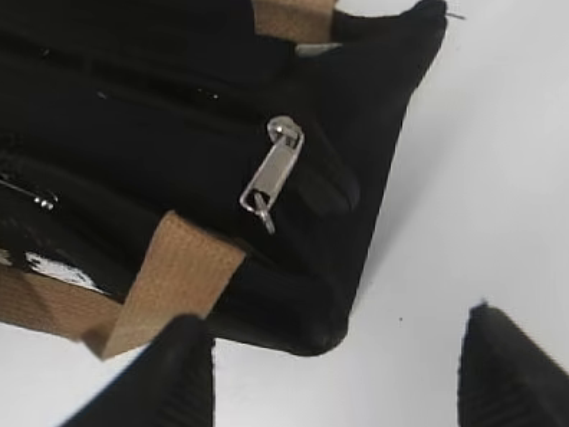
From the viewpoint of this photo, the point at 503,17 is 0.385m away.
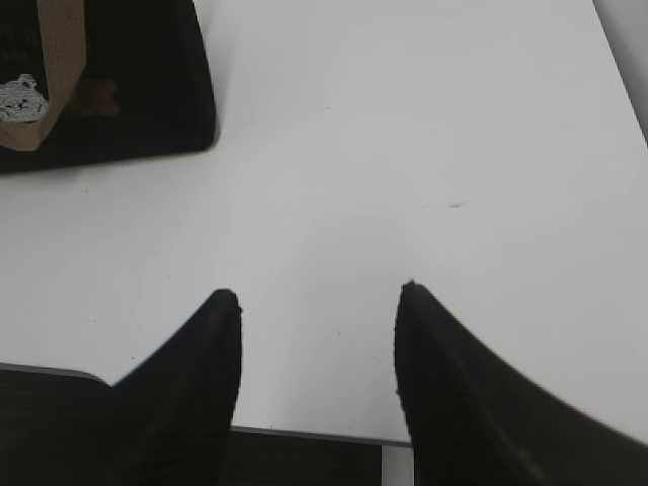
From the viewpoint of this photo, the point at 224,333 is 0.098m away.
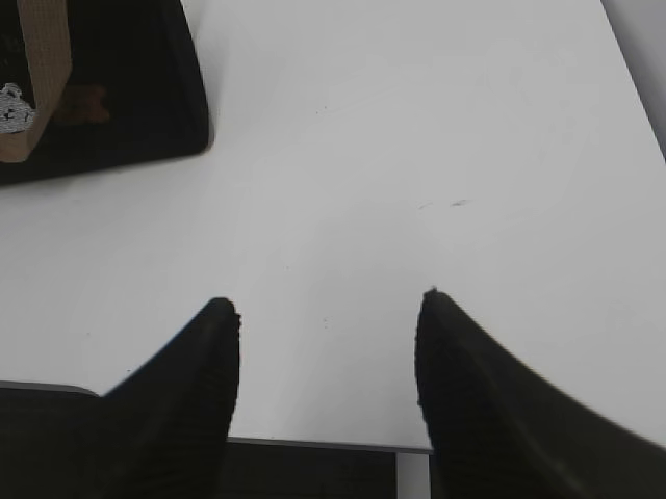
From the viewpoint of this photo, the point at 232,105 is 0.434m away.
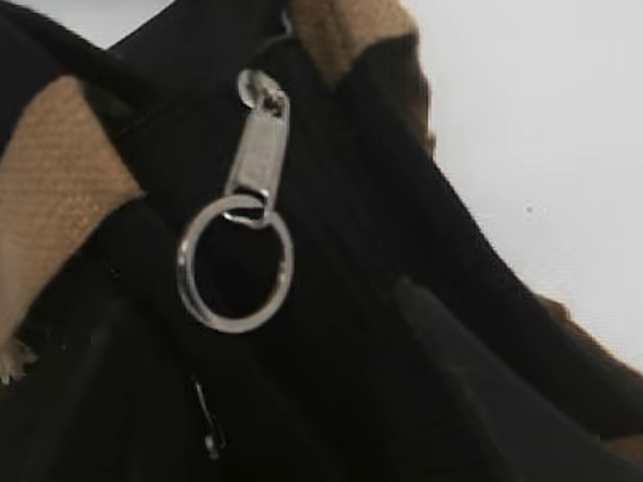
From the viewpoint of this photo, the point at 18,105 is 0.145m away.
